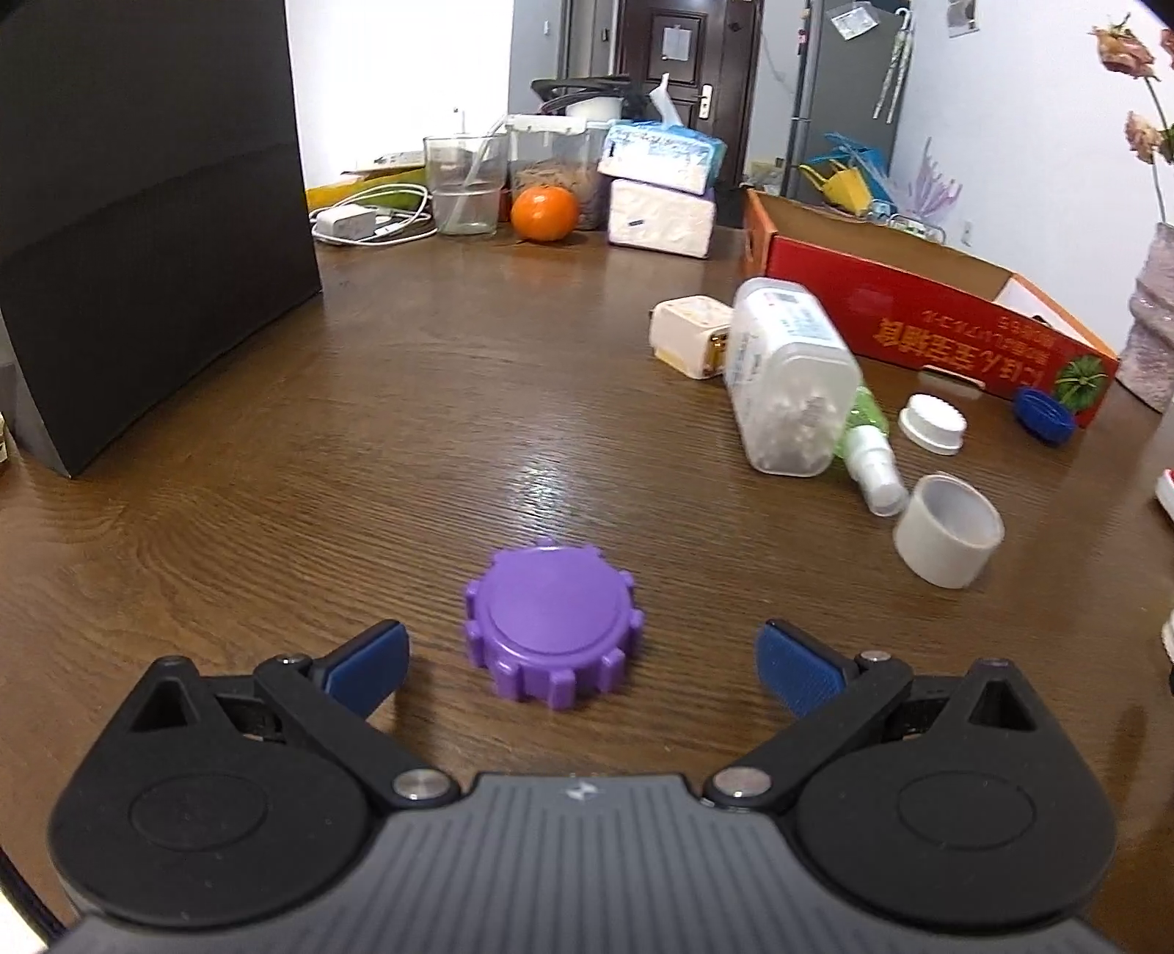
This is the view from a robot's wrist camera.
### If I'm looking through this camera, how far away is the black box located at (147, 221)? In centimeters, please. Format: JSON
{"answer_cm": 20.8}

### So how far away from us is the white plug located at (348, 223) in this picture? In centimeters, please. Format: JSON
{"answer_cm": 46.8}

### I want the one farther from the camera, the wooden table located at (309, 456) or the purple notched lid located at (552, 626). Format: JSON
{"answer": "wooden table"}

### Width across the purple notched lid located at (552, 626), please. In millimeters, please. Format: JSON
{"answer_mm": 51}

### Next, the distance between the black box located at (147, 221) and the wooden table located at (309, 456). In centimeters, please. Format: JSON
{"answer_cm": 18.4}

